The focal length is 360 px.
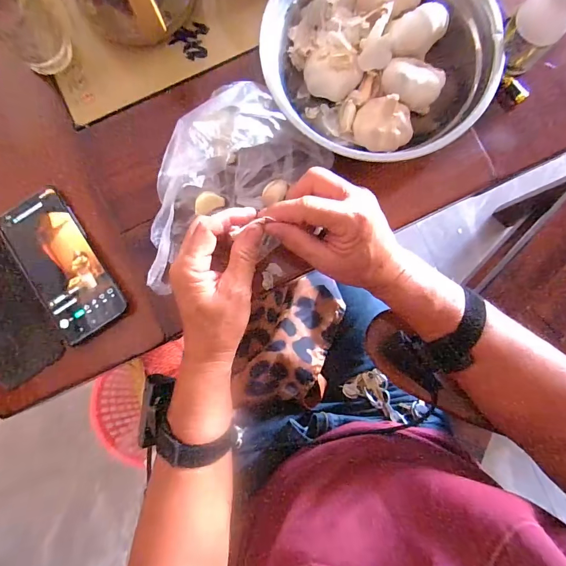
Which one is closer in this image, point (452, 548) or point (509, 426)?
point (452, 548)

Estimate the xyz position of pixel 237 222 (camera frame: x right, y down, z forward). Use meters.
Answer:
(-0.040, -0.054, 0.318)

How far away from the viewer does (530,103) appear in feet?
1.317

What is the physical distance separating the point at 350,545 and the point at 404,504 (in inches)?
2.33

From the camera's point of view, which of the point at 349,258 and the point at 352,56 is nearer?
the point at 349,258

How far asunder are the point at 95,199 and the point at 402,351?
38.3 centimetres

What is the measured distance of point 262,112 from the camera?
0.318 m

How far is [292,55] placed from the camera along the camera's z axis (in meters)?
0.382

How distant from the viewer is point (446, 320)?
332 mm

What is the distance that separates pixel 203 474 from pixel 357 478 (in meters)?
0.158

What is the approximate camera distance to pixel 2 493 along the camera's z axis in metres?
1.039

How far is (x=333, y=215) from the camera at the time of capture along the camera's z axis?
0.294 metres

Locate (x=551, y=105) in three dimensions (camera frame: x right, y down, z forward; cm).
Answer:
(30.2, -19.9, 40.1)

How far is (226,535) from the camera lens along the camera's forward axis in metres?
0.356

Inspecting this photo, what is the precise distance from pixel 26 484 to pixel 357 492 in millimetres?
1154

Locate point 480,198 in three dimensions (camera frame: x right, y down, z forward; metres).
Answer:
(0.580, -0.250, 1.048)

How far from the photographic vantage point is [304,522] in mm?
350

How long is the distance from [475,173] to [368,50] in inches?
7.01

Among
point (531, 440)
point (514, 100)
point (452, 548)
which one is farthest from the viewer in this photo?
point (514, 100)

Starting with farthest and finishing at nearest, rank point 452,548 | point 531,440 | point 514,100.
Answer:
point 514,100 → point 531,440 → point 452,548

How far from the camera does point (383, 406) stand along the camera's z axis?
52.2 cm

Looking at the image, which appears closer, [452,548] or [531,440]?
[452,548]

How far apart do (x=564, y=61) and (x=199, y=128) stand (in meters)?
0.409
